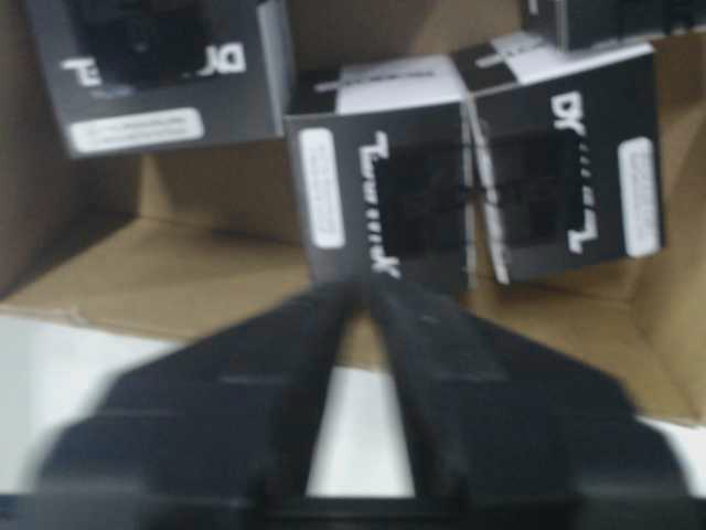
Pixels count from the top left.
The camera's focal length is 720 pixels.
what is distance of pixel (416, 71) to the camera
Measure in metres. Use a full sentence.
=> Pixel (416, 71) lies at roughly 0.212 m from the camera.
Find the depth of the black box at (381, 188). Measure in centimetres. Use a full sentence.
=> The z-distance from the camera to the black box at (381, 188) is 19.3 cm.
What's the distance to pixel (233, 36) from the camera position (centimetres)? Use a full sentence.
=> Relative to the camera, pixel (233, 36) sits at a depth of 17.7 cm.
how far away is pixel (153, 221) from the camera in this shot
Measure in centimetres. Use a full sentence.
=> Along the camera's viewing axis, pixel (153, 221) is 25.6 cm out.
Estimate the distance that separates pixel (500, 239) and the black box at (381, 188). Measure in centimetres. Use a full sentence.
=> Measured point to point, pixel (500, 239) and the black box at (381, 188) are 3.8 cm apart.
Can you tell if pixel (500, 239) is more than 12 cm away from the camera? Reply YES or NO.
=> YES
